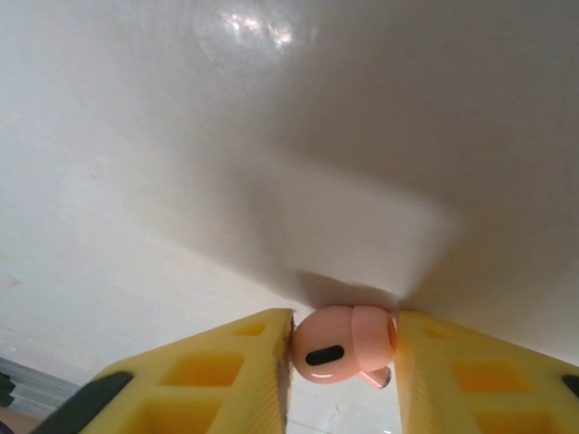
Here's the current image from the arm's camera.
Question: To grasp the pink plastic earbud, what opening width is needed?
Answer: 1.5 centimeters

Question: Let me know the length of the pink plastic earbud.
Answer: 2.1 centimeters

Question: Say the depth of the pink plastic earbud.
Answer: 8.5 centimeters

